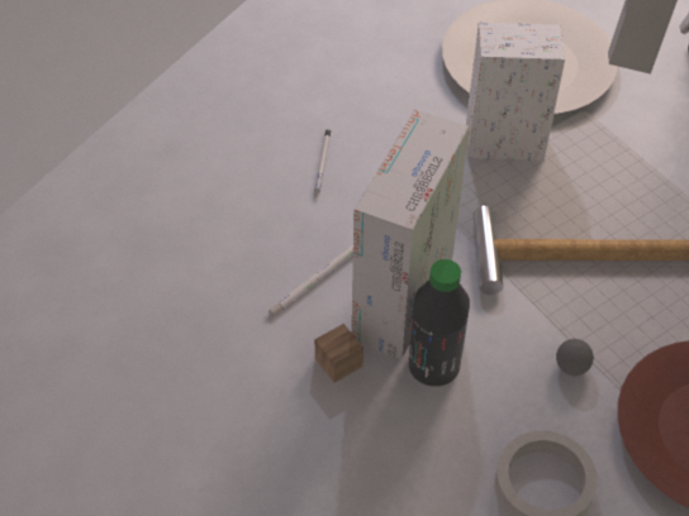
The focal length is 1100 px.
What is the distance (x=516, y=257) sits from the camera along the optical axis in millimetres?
1263

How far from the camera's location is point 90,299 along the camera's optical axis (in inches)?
48.87

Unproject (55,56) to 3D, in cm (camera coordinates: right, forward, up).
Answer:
(-71.1, 273.6, 49.7)

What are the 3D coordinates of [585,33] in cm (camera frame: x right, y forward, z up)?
(33.4, 151.3, 31.1)

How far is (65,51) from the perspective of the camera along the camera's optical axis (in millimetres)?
2748

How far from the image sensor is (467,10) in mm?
1533

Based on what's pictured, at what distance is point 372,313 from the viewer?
3.774ft

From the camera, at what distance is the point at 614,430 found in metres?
1.14

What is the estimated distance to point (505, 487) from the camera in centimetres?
107.1

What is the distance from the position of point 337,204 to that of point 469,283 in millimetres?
193

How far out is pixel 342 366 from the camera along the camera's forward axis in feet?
3.80

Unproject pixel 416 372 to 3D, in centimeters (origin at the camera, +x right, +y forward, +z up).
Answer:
(7.6, 116.7, -12.1)

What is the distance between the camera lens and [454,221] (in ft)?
3.96
